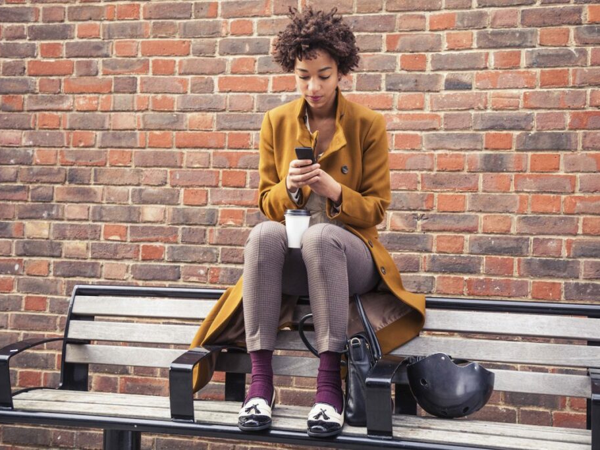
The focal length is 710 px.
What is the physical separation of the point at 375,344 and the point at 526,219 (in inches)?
47.7

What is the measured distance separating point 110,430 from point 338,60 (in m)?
1.59

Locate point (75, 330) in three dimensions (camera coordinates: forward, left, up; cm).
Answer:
(294, 93, -44)

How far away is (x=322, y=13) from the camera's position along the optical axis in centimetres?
249

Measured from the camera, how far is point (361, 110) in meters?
2.61

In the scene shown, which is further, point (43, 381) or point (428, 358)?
point (43, 381)

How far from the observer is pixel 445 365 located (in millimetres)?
2156

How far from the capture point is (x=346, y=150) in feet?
8.41

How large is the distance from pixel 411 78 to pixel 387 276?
1191 mm

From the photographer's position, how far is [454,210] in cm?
324

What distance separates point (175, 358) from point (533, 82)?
6.44 feet

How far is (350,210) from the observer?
7.91 ft

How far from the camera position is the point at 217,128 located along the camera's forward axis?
11.5ft

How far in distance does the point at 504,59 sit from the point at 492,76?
0.30ft

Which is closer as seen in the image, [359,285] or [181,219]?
[359,285]

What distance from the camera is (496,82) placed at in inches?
126

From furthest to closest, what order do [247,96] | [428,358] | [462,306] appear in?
[247,96]
[462,306]
[428,358]

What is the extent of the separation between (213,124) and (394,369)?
1.82 metres

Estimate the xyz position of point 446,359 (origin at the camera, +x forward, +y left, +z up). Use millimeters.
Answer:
(2167, -452, -414)

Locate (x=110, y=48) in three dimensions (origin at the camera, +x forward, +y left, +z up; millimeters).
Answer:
(3636, 973, 905)

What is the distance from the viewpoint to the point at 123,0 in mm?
3629

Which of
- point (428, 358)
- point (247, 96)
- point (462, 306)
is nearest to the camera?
point (428, 358)

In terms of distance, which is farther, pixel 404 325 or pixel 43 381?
pixel 43 381
